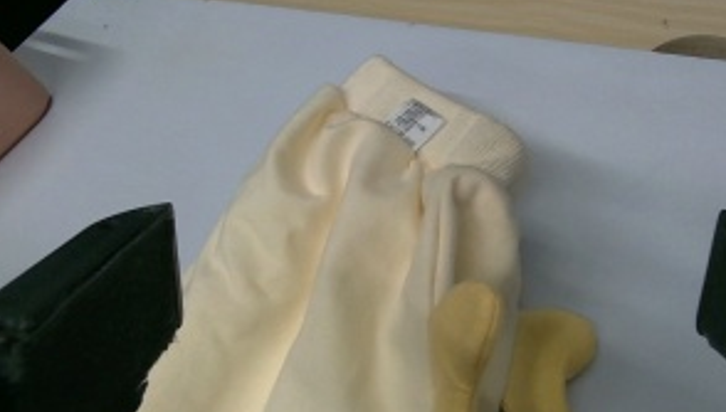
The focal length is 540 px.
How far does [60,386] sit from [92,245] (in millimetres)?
18

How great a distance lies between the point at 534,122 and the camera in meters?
0.24

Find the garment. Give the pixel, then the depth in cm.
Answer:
(356,245), 16.9 cm

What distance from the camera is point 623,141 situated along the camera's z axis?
0.698 ft

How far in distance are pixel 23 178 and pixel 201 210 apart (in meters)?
0.17

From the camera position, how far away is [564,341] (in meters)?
0.17

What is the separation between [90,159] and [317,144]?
225 millimetres

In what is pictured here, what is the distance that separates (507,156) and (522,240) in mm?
48

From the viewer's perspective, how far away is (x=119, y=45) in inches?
17.18

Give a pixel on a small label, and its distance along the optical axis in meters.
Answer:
[416, 119], 0.196 meters

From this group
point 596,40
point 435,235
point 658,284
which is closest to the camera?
point 435,235

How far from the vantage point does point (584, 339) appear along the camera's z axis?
17.5 cm

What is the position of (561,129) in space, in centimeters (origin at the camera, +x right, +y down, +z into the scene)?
(8.6, -3.3, 22.8)

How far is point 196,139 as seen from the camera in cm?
32.5

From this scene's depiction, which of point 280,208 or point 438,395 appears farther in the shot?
point 280,208

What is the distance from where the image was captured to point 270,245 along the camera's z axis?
0.614 ft

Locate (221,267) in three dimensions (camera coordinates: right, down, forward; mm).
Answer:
(-49, 21, 190)

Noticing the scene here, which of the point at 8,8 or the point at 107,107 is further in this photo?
the point at 8,8

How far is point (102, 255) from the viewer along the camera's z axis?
6.6 cm
